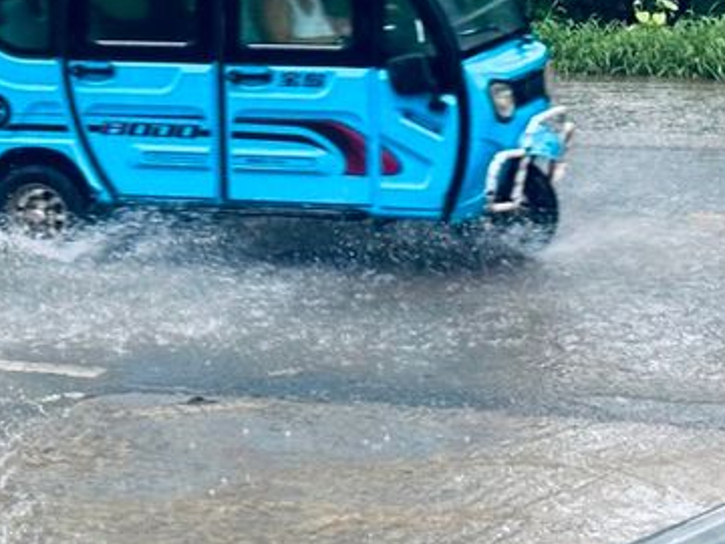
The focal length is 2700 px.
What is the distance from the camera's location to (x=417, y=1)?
11.0 meters

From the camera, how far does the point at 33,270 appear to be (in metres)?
11.7

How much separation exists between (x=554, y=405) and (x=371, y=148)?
2.11 m

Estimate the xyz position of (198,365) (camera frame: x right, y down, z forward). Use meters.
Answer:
(-0.61, 0.35, 10.01)

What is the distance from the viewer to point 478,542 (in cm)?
777

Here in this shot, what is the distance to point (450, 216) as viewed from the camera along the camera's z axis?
11244 mm

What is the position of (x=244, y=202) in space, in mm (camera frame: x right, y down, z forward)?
(-495, -292, 11395)

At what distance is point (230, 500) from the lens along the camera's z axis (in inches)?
325

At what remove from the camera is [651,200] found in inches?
513

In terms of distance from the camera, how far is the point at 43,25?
37.7 feet

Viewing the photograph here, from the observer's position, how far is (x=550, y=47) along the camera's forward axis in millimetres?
18097

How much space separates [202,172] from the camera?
11.4 metres

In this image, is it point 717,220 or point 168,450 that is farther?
point 717,220

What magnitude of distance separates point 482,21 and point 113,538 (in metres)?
4.18

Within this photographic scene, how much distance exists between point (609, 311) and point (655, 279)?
0.62 metres

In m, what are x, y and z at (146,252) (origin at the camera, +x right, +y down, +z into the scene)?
(-0.96, -0.08, 11.94)

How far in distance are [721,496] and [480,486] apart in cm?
72

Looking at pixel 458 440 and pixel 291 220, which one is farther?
pixel 291 220

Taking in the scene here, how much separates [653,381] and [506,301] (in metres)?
1.43

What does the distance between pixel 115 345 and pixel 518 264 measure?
2118mm
